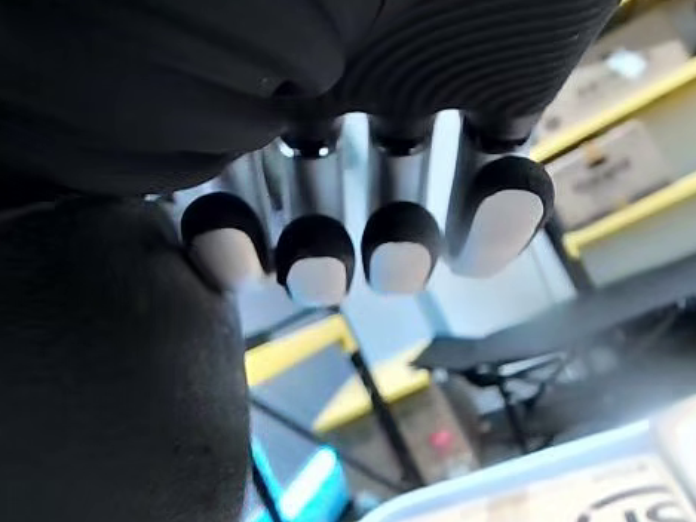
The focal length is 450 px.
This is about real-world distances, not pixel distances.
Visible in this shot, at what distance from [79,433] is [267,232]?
0.188 feet

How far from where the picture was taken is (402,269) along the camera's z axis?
11.4 cm

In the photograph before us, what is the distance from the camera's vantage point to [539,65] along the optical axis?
0.075 m

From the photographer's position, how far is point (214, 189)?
3.71 inches

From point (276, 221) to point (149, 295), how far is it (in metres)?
0.043

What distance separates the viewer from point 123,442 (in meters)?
0.066

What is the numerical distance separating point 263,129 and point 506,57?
0.129ft

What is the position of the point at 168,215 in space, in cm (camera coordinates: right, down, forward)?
(-3.5, -0.9, 8.6)

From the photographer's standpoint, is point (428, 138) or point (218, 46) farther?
point (428, 138)

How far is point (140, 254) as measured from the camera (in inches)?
2.97

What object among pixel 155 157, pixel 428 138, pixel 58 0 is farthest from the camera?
pixel 428 138

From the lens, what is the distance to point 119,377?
67mm

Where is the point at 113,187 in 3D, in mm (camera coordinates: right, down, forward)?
(-36, -11, 68)

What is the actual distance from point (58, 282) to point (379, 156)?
0.235ft

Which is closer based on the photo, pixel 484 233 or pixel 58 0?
pixel 58 0

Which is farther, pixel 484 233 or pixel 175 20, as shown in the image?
pixel 484 233

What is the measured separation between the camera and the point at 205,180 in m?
0.075

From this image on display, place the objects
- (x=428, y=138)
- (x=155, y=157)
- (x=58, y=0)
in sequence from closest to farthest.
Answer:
(x=58, y=0), (x=155, y=157), (x=428, y=138)

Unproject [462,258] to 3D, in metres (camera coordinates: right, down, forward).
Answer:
(0.028, 0.000, 0.113)

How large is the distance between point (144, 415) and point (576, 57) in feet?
0.297

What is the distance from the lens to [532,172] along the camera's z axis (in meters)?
0.098

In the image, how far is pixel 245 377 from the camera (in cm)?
9.5
